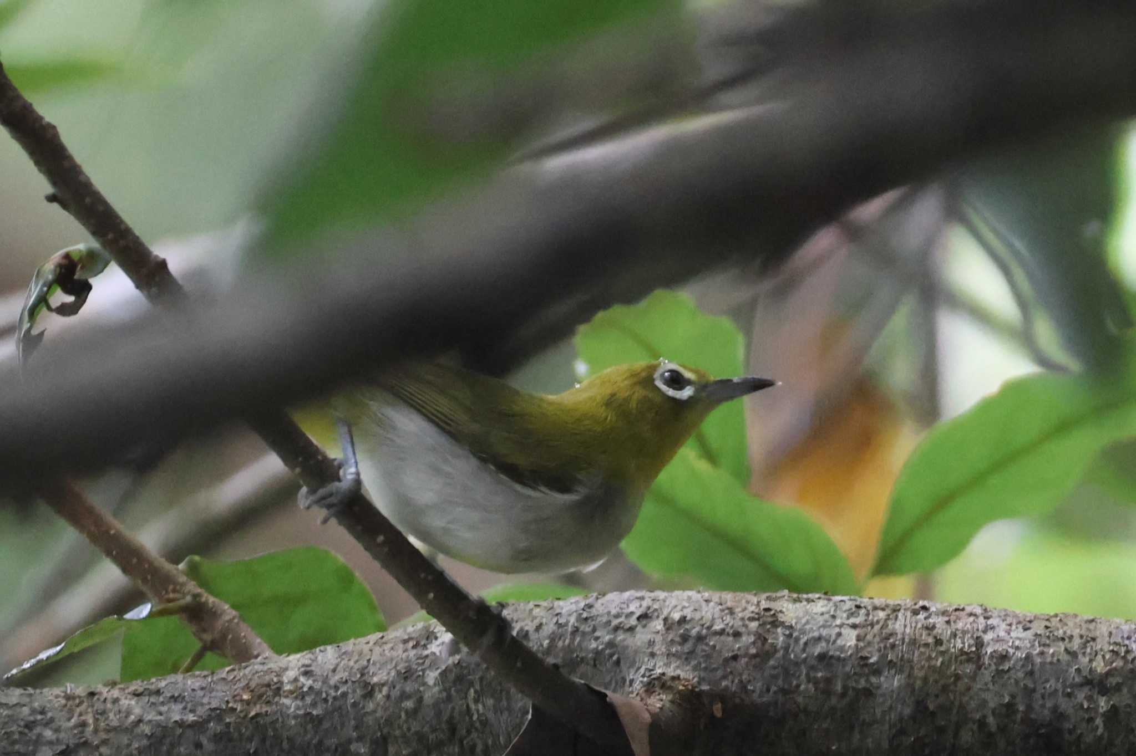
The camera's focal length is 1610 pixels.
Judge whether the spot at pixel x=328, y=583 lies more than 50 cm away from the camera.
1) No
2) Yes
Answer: 1
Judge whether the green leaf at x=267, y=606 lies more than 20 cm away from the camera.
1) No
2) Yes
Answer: 2
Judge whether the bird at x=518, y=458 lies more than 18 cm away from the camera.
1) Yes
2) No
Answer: 1
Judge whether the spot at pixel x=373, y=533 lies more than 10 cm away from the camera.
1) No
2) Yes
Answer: 2
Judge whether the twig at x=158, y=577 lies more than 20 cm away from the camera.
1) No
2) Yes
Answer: 2
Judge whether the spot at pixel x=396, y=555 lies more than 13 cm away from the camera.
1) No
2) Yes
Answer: 2
